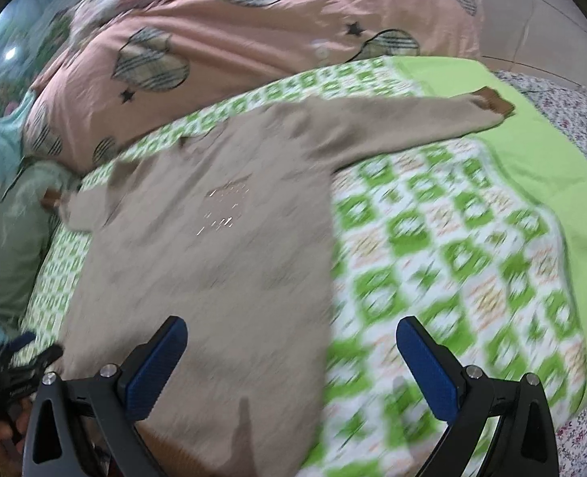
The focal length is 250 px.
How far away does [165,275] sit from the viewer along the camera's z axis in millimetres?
238

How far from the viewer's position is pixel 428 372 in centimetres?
7.3

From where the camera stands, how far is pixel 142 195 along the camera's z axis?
1.090ft

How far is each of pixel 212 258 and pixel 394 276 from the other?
0.165 m

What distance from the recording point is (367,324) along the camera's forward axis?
0.539 feet

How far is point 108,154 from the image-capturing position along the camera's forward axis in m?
0.552

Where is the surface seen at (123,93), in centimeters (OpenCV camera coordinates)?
(-42.1, -36.7, 43.3)

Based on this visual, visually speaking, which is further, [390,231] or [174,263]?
[174,263]

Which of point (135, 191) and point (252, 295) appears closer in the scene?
point (252, 295)

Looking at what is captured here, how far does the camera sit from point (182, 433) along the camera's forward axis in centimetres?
13.5

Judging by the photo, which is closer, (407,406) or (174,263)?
(407,406)

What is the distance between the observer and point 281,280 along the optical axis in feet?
0.648

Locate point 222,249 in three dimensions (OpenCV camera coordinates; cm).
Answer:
(-6.9, 1.0, 23.6)

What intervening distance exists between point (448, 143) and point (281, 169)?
208 mm

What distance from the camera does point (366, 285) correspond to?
0.183 metres

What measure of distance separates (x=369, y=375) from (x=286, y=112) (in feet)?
1.153

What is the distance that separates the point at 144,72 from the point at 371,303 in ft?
2.122

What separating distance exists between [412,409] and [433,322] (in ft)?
0.206

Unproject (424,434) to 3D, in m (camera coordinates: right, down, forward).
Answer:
(0.084, 0.124, 0.104)

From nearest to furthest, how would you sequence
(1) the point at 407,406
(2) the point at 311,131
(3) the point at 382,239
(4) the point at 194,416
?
(1) the point at 407,406 < (4) the point at 194,416 < (3) the point at 382,239 < (2) the point at 311,131

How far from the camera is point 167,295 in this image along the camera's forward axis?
0.220 metres

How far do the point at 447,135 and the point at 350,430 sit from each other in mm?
321

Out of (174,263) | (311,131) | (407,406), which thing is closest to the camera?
(407,406)
